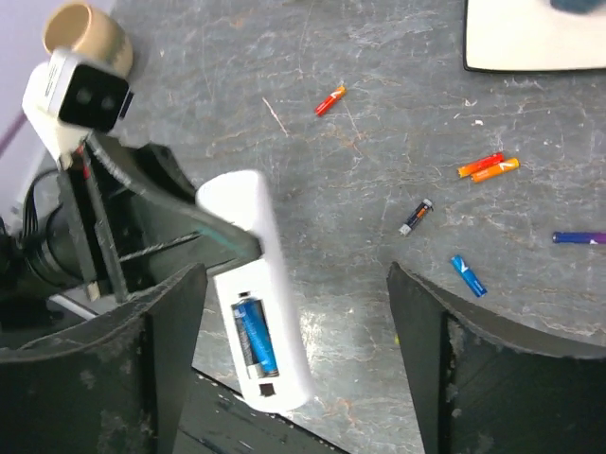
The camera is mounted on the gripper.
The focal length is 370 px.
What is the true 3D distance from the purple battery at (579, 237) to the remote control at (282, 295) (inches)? Around 10.9 in
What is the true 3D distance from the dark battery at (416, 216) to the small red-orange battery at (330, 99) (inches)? Around 6.7 in
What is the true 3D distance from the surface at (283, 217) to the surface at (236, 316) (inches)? Around 8.7 in
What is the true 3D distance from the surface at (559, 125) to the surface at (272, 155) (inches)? Around 11.8 in
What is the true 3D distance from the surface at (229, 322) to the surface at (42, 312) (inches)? Around 6.9 in
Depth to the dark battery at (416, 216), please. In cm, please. Around 36.8 cm
